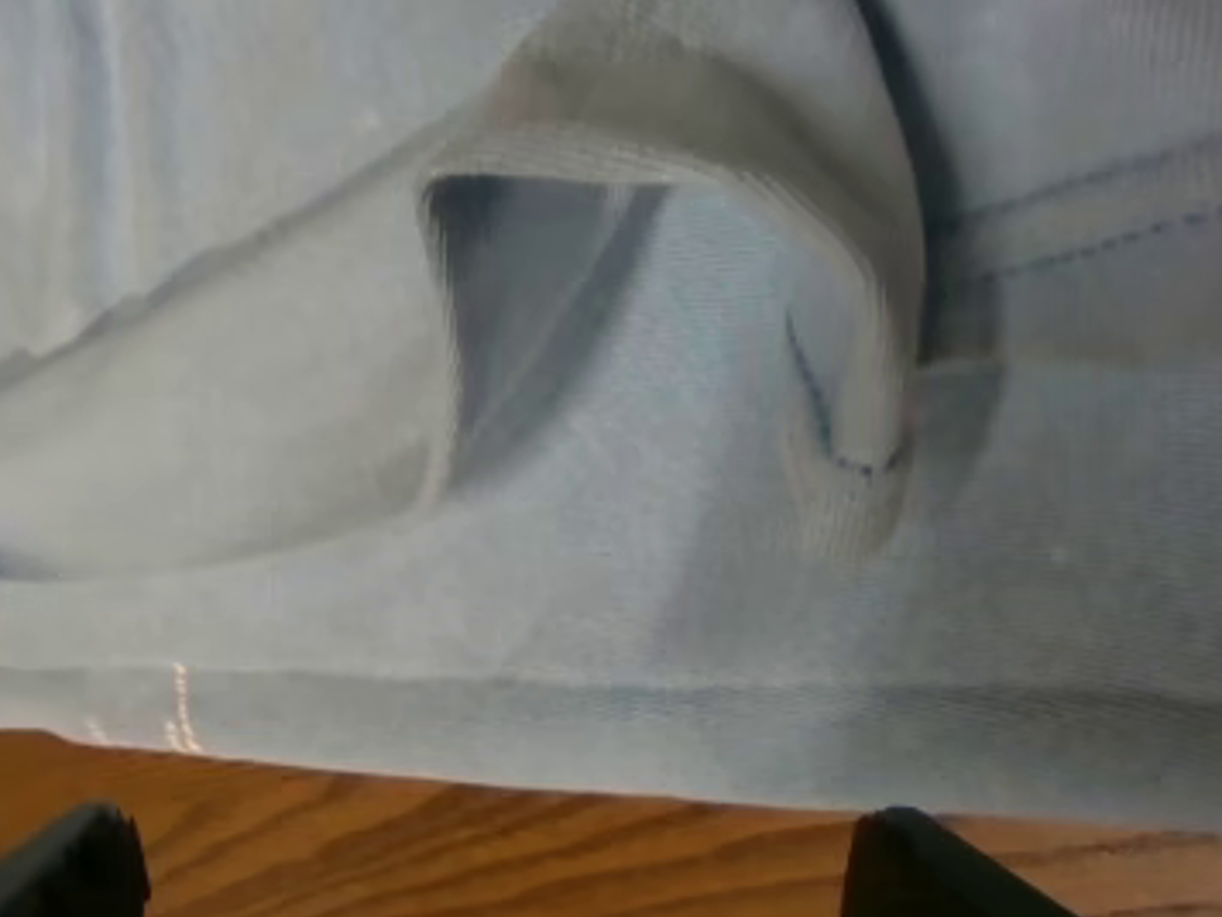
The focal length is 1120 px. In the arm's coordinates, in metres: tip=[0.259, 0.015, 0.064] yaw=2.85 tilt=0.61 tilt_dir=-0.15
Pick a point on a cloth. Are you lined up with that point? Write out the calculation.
Cloth: at (750, 324)
Where the gripper would land if it went straight down: (807, 502)
Offset right in the picture: about -0.012 m
Offset up in the picture: about 0.020 m
Picture right, in the arm's axes = (cos(yaw), sin(yaw)) = (cos(2.85), sin(2.85)) = (-0.958, 0.287)
Picture up, in the arm's axes = (-sin(yaw), cos(yaw)) = (-0.287, -0.958)
Move = offset right * picture right + offset up * picture up = -0.012 * (-0.958, 0.287) + 0.020 * (-0.287, -0.958) = (0.006, -0.023) m
Goal = tip + move = (0.259, 0.015) + (0.006, -0.023) = (0.265, -0.008) m
Distance to move = sqrt(0.006^2 + (-0.023)^2) = 0.024 m
Lined up (within 0.02 m)? 0.024 >= 0.02, so no
